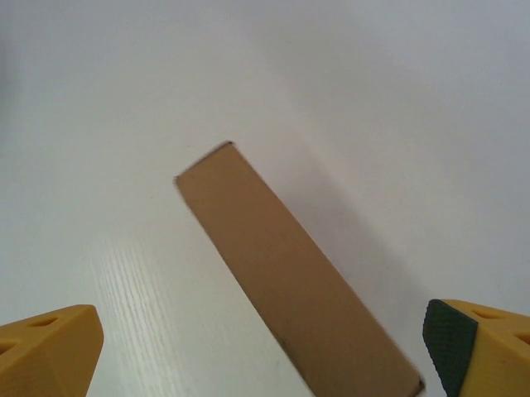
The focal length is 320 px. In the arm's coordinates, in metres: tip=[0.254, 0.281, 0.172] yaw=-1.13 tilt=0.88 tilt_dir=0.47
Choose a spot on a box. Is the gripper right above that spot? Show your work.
Box: at (281, 264)
Going straight down, the gripper lands at: (274, 327)
Error right in the image ≈ 0.004 m
Error up in the image ≈ 0.027 m
Image right, in the arm's axes = (cos(yaw), sin(yaw)) = (cos(-1.13), sin(-1.13)) = (0.427, -0.904)
Image up, in the arm's axes = (-sin(yaw), cos(yaw)) = (0.904, 0.427)
Move = error right × image right + error up × image up = 0.004 × (0.427, -0.904) + 0.027 × (0.904, 0.427) = (0.026, 0.008) m
Target = tip + move = (0.254, 0.281) + (0.026, 0.008) = (0.280, 0.289) m
Distance to move = √(0.026² + 0.008²) = 0.027 m
Lined up (within 0.02 m)? 0.027 ≥ 0.02, so no
